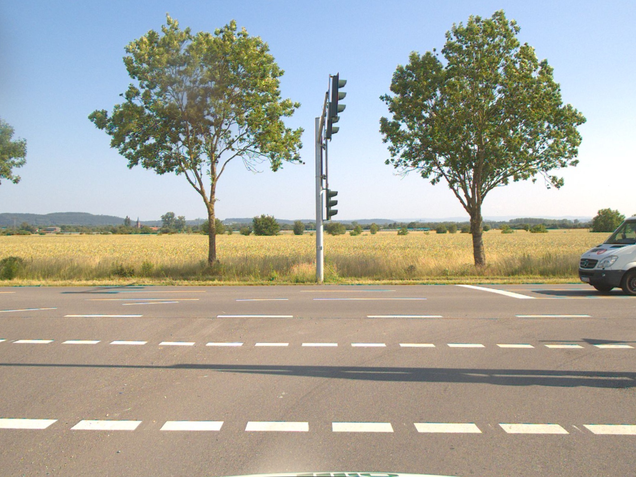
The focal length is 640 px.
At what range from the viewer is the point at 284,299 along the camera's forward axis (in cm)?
1666

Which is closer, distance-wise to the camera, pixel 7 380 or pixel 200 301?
pixel 7 380

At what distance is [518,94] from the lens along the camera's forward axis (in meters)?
29.5

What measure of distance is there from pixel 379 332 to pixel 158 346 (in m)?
3.58

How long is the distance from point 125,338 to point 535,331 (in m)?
6.56

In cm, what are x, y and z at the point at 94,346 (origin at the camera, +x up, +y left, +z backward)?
(-142, 311, -892)

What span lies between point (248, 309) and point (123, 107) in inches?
891

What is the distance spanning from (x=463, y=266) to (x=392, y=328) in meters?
23.8

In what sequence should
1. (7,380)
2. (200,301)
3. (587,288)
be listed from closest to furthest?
(7,380)
(200,301)
(587,288)

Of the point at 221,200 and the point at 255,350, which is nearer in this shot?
the point at 255,350

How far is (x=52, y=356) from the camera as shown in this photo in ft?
27.0

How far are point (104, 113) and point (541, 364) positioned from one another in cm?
2729

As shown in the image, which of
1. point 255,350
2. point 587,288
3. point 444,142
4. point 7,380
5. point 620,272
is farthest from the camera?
point 444,142

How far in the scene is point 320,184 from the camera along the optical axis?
25.0 metres

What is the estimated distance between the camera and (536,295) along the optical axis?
57.3 ft

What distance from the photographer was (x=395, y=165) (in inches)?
1401

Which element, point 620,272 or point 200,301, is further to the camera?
point 620,272

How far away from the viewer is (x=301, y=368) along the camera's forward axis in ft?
24.8

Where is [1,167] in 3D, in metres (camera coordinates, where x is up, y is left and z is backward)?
(3.60, 16.82, -33.97)

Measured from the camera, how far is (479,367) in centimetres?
758

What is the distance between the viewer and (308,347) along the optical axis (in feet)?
29.4

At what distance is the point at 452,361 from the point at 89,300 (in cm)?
1161

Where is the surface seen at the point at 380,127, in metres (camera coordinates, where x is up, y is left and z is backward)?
(5.82, -3.43, -35.29)
